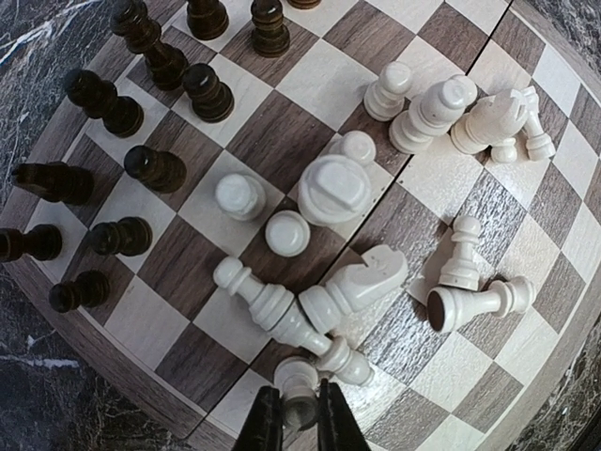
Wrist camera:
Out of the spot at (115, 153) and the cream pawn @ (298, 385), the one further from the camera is the spot at (115, 153).
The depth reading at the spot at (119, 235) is 9.8 centimeters.
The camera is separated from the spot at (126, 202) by 11.9 centimeters.
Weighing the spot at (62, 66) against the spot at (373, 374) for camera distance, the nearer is the spot at (373, 374).
